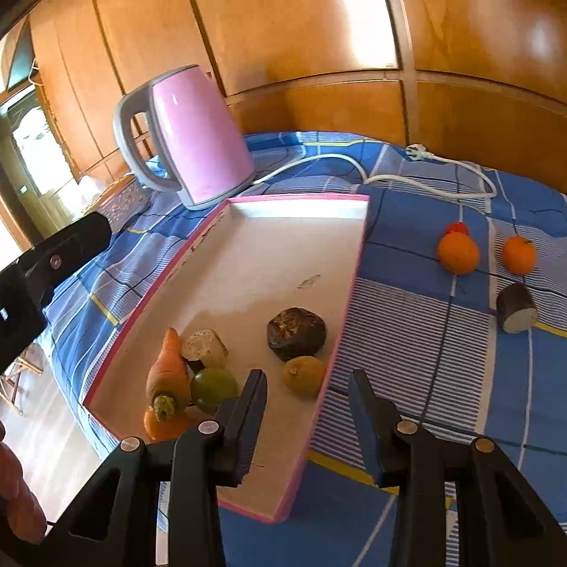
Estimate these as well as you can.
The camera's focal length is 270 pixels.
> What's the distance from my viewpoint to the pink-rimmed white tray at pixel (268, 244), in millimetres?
~279 mm
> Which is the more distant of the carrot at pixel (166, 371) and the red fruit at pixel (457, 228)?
the red fruit
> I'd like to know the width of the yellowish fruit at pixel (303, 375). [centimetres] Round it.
~3 cm
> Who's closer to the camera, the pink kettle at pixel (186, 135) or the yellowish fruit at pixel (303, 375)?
the yellowish fruit
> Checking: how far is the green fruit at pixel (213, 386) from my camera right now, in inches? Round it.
~6 in
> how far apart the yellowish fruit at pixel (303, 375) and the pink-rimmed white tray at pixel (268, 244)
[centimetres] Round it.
~17 cm
